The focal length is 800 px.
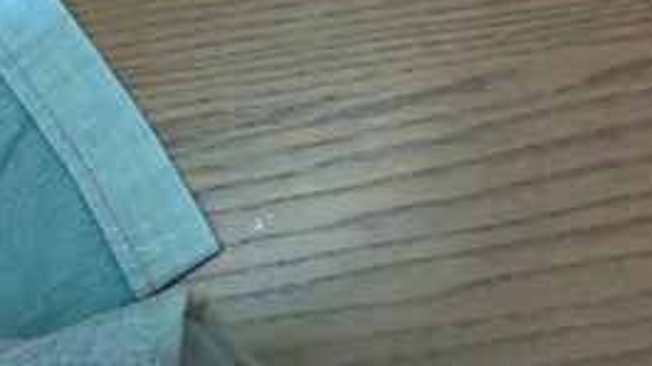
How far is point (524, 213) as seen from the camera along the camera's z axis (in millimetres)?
286

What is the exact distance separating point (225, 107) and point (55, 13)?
75 millimetres

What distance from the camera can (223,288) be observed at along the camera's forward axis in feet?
0.907

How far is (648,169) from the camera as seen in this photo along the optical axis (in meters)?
0.290

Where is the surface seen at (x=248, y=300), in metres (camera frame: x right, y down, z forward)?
(-0.027, 0.040, 0.277)

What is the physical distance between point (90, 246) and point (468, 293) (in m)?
0.130

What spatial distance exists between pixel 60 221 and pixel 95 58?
62 millimetres

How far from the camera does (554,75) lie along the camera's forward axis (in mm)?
295

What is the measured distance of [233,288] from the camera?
277mm

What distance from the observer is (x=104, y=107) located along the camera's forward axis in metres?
0.287

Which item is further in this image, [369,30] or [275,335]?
[369,30]

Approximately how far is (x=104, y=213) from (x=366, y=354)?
0.103m

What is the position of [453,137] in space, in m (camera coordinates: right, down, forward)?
(0.041, -0.015, 0.289)

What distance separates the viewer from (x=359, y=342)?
0.904ft

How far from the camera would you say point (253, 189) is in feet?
0.930

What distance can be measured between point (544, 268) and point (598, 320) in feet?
0.075

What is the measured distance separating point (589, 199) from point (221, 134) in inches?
4.87

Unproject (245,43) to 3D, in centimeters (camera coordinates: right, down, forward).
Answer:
(-3.0, -5.0, 29.3)

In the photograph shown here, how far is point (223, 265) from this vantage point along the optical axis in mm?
278
